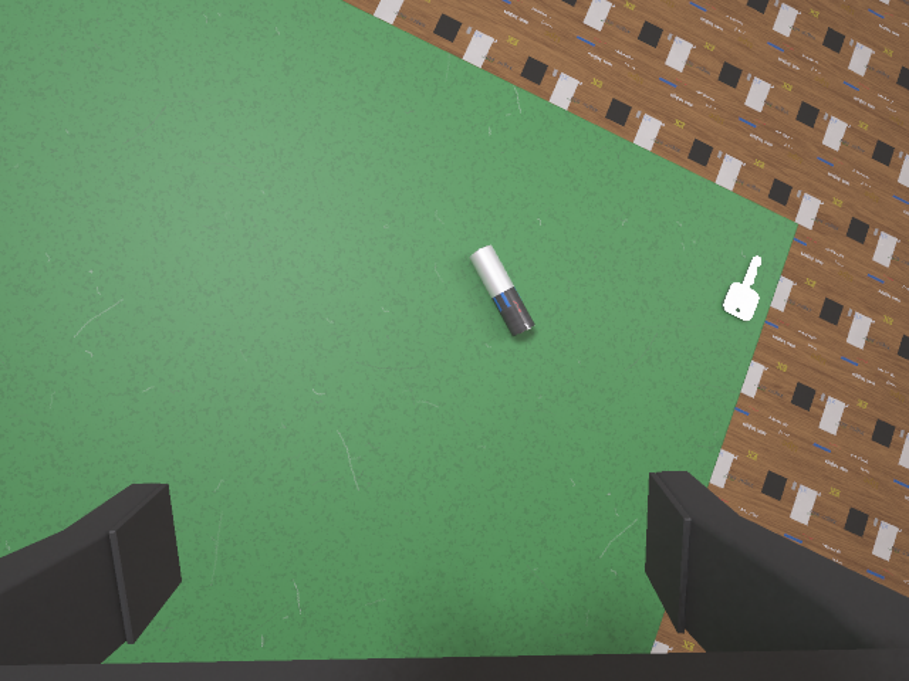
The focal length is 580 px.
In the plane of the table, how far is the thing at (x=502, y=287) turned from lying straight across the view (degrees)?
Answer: 61°
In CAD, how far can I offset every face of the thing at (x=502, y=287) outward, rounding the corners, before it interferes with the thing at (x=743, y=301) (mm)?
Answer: 151 mm
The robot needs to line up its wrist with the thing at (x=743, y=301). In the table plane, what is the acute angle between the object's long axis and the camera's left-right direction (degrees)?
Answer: 64°
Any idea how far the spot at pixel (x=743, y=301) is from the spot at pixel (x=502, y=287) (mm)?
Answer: 193 mm
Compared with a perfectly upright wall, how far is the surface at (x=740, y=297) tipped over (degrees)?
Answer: 90°
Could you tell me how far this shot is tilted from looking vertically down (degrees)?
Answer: 10°
